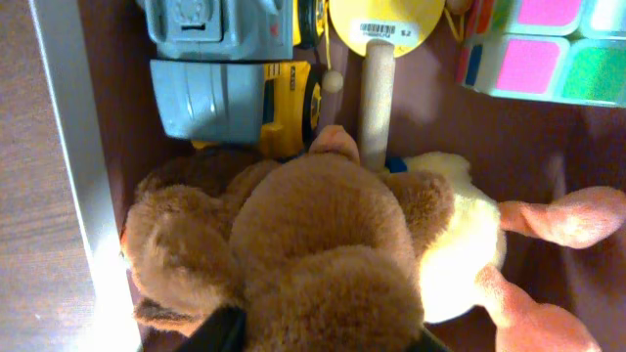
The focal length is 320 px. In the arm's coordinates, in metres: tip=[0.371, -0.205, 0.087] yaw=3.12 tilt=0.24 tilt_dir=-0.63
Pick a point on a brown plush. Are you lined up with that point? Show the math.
Brown plush: pixel (286, 241)
Spot straight below the gripper: (345, 184)
Offset right in the picture ≈ -0.003 m
Offset up in the picture ≈ 0.023 m, after correcting for the viewing angle (in raw pixels, the point is below the landing spot)
Picture right, in the arm's axes = (cos(yaw), sin(yaw)) = (cos(3.12), sin(3.12)) = (-1.000, 0.022)
Picture up, in the arm's axes = (-sin(yaw), cos(yaw)) = (-0.022, -1.000)
Move = offset right × picture right + offset up × picture up = -0.003 × (-1.000, 0.022) + 0.023 × (-0.022, -1.000) = (0.002, -0.023) m
Target = tip + move = (0.371, -0.205) + (0.002, -0.023) = (0.373, -0.228) m
Length of the move = √(0.002² + (-0.023)²) = 0.023 m
Lined up (within 0.02 m)? 0.023 ≥ 0.02, so no
